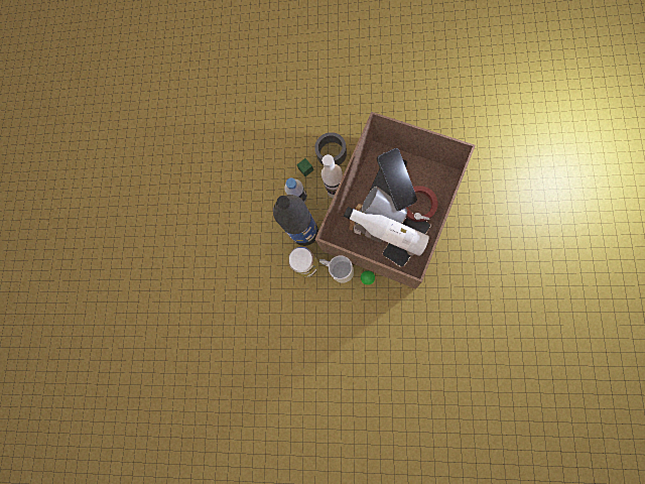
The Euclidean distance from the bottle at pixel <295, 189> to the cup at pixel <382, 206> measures 0.27 metres.
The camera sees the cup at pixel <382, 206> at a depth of 1.10 metres.
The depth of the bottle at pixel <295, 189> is 1.20 metres.
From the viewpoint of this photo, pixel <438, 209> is 1.24 metres away.
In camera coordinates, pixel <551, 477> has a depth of 1.06 metres.
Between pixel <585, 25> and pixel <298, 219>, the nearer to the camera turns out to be pixel <298, 219>.
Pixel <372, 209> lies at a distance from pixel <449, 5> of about 0.83 metres.
